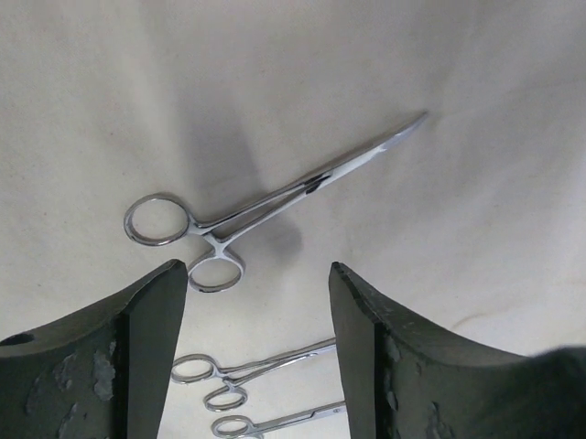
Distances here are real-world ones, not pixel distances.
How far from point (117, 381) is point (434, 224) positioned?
14.9cm

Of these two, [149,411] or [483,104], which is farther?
[483,104]

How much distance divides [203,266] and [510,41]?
0.146m

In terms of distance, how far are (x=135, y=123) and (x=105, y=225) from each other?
1.88 inches

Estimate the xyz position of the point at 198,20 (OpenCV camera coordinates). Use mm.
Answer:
(-28, -59, 115)

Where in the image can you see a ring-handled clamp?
(269, 198)

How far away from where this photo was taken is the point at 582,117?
0.161 metres

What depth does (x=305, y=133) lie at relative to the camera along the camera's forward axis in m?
0.144

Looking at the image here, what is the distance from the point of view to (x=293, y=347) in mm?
229

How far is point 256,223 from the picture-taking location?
0.547 ft

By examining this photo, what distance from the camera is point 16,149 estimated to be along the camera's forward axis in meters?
0.129

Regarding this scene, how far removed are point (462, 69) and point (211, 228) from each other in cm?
11.1

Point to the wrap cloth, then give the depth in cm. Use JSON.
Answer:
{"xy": [24, 110], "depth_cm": 12.2}

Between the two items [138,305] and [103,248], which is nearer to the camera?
[138,305]

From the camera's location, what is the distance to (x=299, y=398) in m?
0.270

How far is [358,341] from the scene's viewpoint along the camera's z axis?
0.321 ft

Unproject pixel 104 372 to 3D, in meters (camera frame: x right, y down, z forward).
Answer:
(-0.037, 0.030, 0.075)

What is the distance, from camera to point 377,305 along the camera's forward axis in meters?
0.100

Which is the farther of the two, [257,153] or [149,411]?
[257,153]
